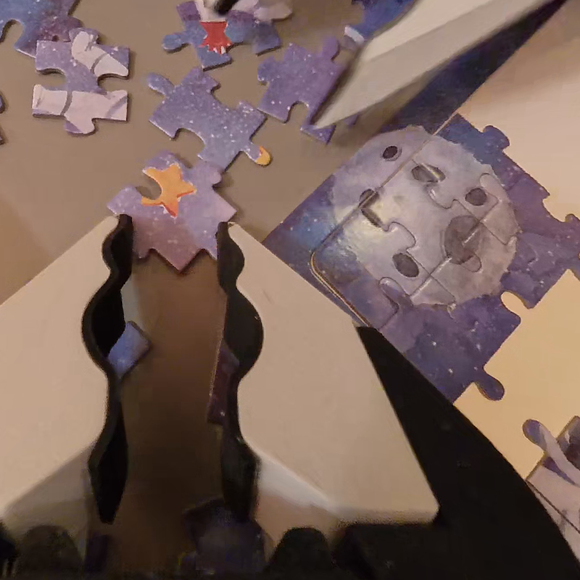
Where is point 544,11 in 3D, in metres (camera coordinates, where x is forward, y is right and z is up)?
(0.218, 0.093, 0.109)

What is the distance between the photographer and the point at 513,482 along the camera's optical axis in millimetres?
76

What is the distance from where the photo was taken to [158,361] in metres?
0.146

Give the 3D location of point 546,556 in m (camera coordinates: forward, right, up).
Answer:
(0.068, 0.029, -0.031)

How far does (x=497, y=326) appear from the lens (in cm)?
18.2

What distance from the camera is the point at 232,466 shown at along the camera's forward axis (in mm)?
141

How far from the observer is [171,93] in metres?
0.164

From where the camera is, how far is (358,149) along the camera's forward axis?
7.14 inches

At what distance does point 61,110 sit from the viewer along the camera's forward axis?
150 mm

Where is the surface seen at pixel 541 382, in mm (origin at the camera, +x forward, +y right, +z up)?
(182, 76, -29)

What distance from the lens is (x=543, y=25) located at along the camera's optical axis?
0.216m

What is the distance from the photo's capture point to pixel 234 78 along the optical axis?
0.173 metres
